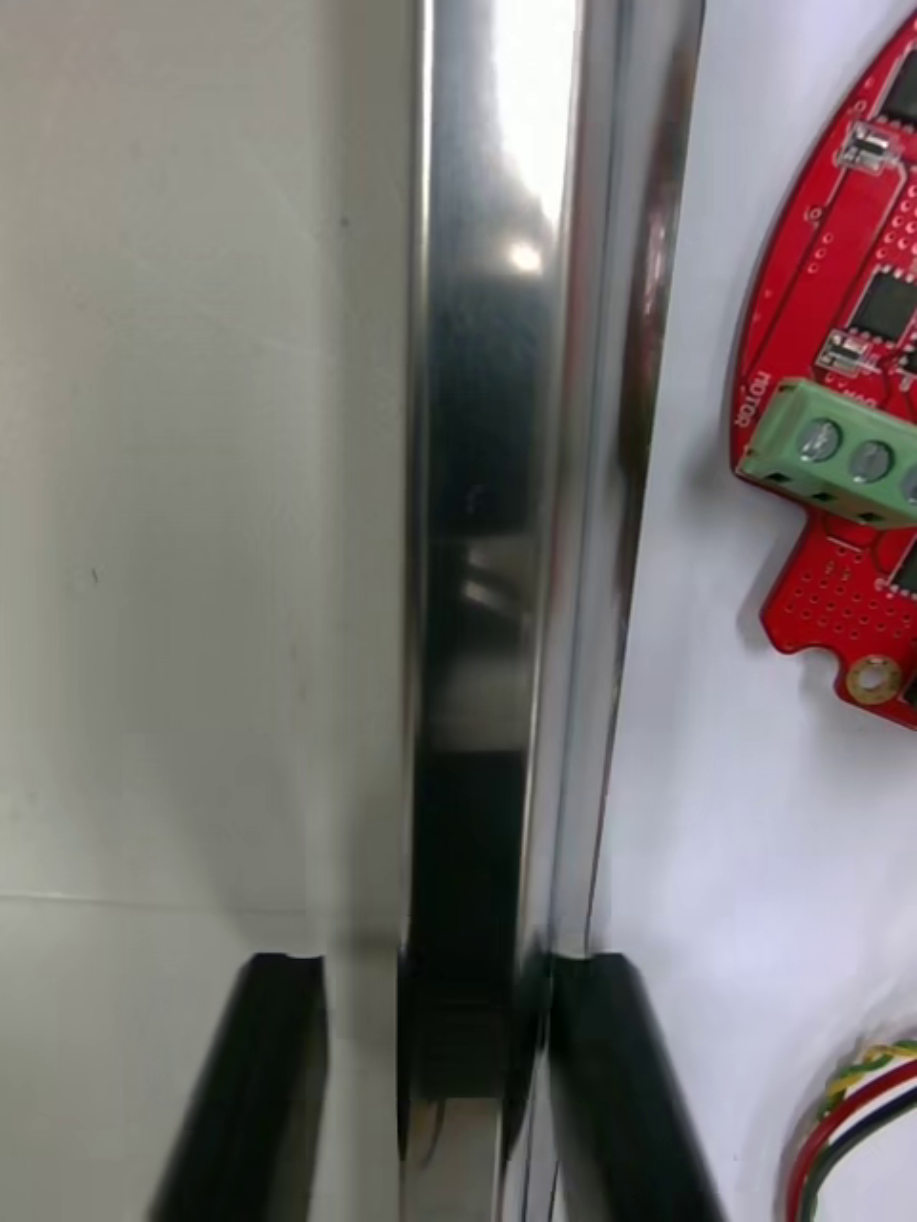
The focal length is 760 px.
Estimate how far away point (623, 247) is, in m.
0.07
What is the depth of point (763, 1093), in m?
0.11
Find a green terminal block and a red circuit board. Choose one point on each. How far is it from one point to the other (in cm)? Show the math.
Green terminal block: at (810, 443), depth ≈ 6.9 cm
Red circuit board: at (845, 214), depth ≈ 7.3 cm
Gap across the image ≈ 2.4 cm
Depth gap = 7.3 - 6.9 = 0.4 cm
Total distance = √(gap across the image² + depth gap²) = √(2.4² + 0.4²) = 2.4 cm
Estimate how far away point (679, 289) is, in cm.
7.7
